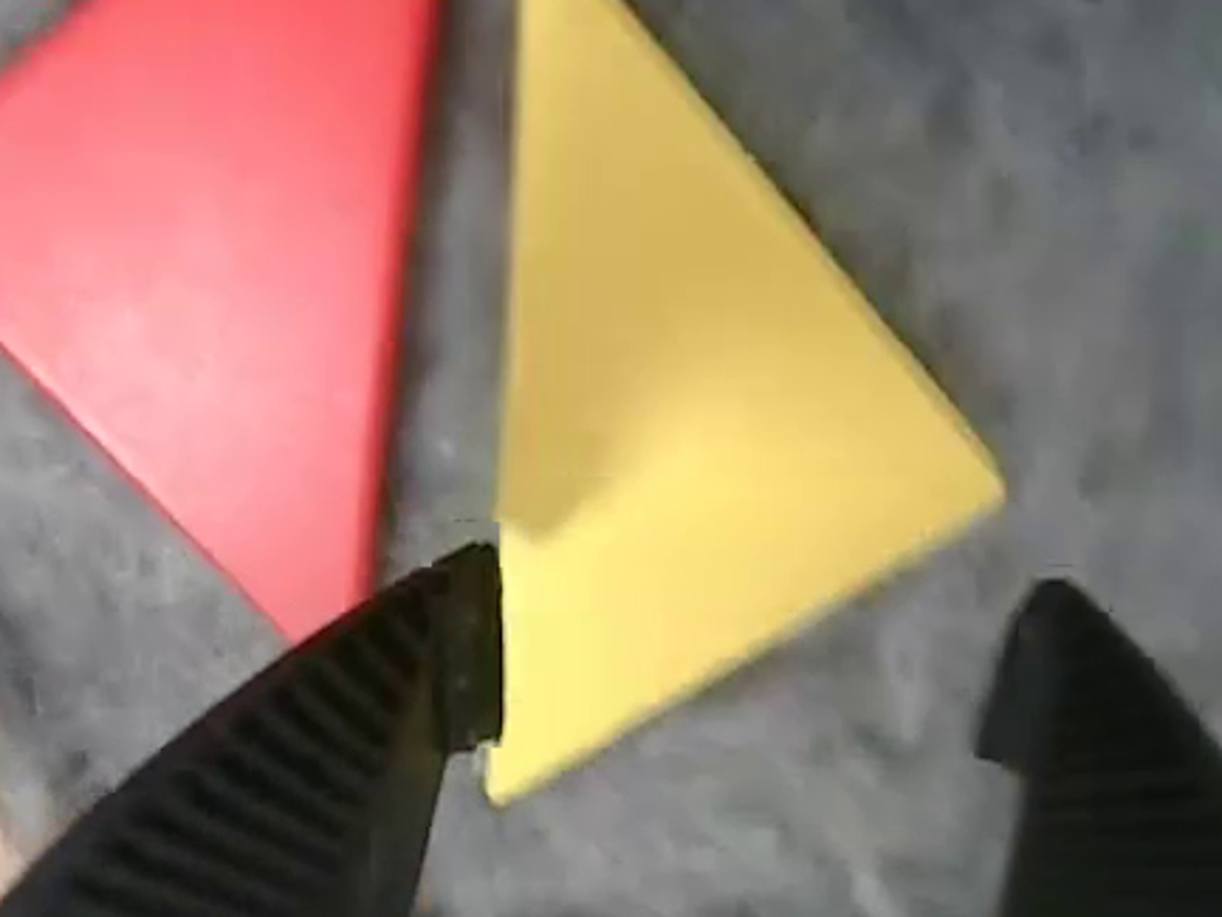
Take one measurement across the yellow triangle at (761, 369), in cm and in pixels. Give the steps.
True span: about 4.3 cm
Endpoints: (506, 359), (929, 376)
Span in the image = sqrt((929 - 506)^2 + (376 - 359)^2) = 423 px
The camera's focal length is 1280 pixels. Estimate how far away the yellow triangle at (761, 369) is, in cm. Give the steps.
Depth = focal length * true span / span in the image = 1280 * 4.3 / 423 = 13.0 cm
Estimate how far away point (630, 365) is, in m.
0.131
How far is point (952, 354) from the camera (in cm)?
13.2
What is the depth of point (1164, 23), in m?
0.116
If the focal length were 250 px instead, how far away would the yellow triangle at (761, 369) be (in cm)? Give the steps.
Depth = focal length * true span / span in the image = 250 * 4.3 / 423 = 2.5 cm
